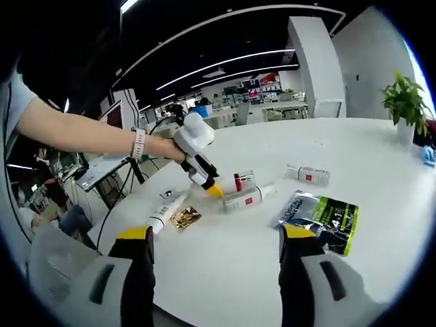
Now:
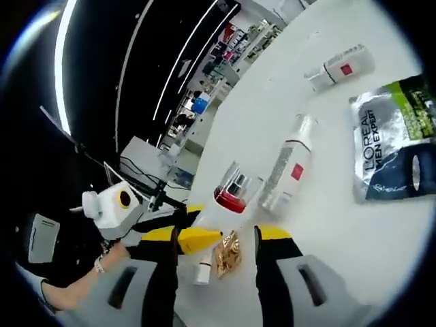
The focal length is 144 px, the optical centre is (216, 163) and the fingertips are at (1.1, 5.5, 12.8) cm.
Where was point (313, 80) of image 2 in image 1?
[289, 170]
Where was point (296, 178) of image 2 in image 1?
[246, 203]
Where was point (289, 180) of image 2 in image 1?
[243, 201]
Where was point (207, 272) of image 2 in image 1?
[158, 224]
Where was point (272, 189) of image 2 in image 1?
[233, 199]
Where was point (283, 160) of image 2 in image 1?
[247, 192]
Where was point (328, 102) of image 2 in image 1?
[287, 185]
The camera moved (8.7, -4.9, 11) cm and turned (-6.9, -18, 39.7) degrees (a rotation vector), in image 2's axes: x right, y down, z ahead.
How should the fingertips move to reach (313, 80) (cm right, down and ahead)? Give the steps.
In image 1: (289, 170)
Lens distortion: too large to triangulate
Depth by eye ≈ 14.7 cm
Right of the camera ≈ 14.2 cm
Down from the camera ≈ -12.2 cm
Offset = (right, down, depth) - fingertips = (14.2, -12.2, 14.7) - (1.1, 5.5, 12.8) = (13.1, -17.7, 1.9) cm
Between the fingers? no
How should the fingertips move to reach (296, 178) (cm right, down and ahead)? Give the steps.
In image 1: (246, 203)
Lens distortion: significant, but it mostly cancels in the depth
Corrected for the turn = (246, 203) rotated by (6.9, 18, -39.7) degrees = (310, 142)
Parallax in y = 142 - 178 = -36 px
Pixels from centre = 142 - 163 = -21 px
Depth = (focal length · move down - pixels from centre · move ahead) / parallax = (144 · (-4.9) - (-21) · 11) / (-36) = (-705.6 - (-231)) / (-36) = -474.6 / (-36) = 13.2 cm
Right of the camera ≈ 8.3 cm
Down from the camera ≈ 1.5 cm
Offset = (right, down, depth) - fingertips = (8.3, 1.5, 13.2) - (1.1, 5.5, 12.8) = (7.2, -4.0, 0.4) cm
Between the fingers? no
